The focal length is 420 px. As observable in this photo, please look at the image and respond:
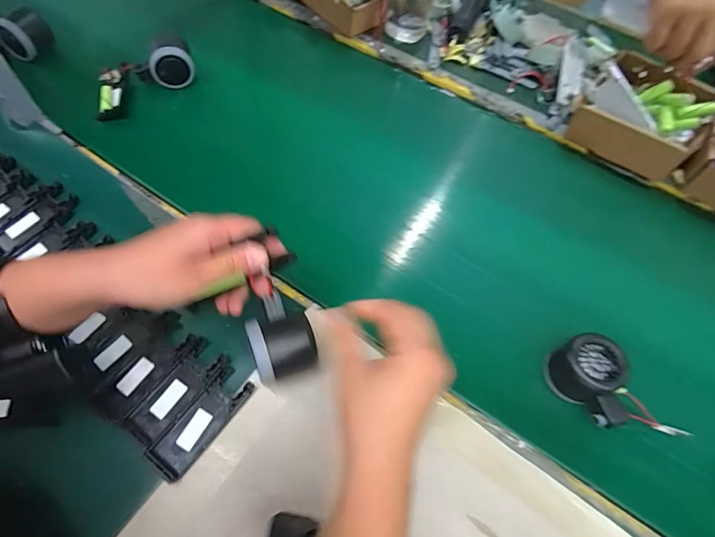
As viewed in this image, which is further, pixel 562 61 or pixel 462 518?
pixel 562 61

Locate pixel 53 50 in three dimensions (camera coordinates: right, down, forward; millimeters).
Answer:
(-488, -346, 648)

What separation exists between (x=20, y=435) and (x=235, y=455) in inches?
7.61

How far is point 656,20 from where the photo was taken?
56.1 cm

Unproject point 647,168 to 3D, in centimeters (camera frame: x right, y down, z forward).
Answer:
(37.9, -13.0, 57.6)

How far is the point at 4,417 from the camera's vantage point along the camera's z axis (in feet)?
1.17

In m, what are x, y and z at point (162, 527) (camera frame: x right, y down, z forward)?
(-0.161, 0.213, 0.327)

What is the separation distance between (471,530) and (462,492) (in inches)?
1.15

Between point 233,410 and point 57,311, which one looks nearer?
point 57,311

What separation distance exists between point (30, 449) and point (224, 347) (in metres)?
0.18

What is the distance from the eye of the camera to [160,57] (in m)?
0.58

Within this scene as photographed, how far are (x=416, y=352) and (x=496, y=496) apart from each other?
0.20 m

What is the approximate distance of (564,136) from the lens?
607 millimetres

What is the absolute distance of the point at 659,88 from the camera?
58.5 centimetres

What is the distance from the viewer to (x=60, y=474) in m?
0.34

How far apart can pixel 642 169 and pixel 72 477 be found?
73.3 centimetres

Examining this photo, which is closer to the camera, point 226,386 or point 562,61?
point 226,386

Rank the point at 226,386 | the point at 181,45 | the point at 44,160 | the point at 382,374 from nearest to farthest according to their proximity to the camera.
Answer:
the point at 382,374
the point at 226,386
the point at 44,160
the point at 181,45

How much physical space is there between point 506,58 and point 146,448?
0.72m

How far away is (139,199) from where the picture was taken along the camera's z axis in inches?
19.92

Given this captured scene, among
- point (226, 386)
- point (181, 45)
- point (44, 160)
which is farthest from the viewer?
point (181, 45)

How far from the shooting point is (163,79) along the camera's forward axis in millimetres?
600

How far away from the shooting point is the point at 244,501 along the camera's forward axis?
13.54 inches
